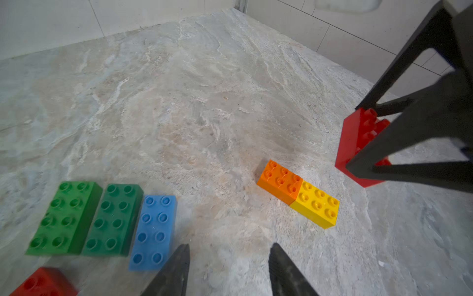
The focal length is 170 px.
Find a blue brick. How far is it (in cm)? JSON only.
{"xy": [154, 231], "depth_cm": 15.3}
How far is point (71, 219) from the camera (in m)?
0.145
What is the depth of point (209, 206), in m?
0.187
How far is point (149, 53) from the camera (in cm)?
34.1
